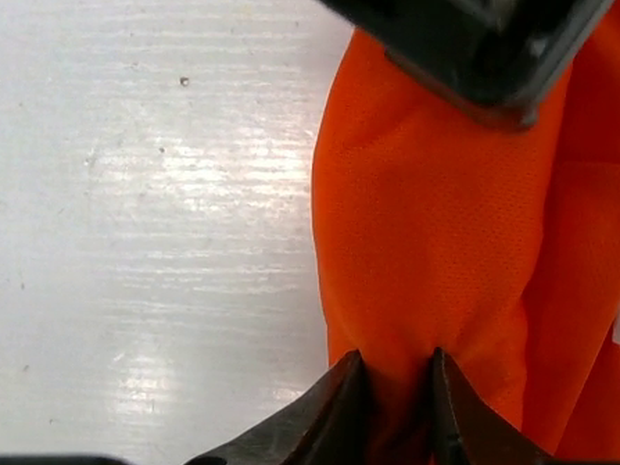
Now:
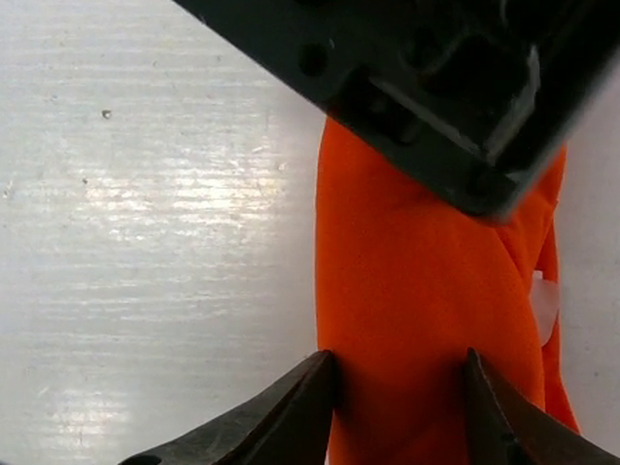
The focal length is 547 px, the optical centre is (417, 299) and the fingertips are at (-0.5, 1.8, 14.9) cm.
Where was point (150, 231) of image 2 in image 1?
[224, 201]
